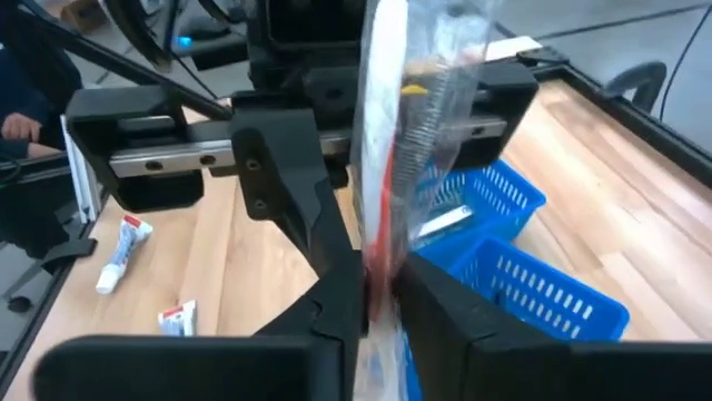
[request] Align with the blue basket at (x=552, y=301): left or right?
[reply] Right, no doubt.
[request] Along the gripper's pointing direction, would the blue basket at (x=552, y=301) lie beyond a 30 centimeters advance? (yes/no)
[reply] No
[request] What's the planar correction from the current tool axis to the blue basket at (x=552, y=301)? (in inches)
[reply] Go 5.8 inches right and 4.6 inches down.
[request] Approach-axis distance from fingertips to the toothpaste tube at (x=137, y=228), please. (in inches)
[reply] Estimated 11.9 inches.
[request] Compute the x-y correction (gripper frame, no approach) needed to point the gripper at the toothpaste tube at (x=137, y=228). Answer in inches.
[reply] Shift 10.8 inches left and 5.1 inches down.
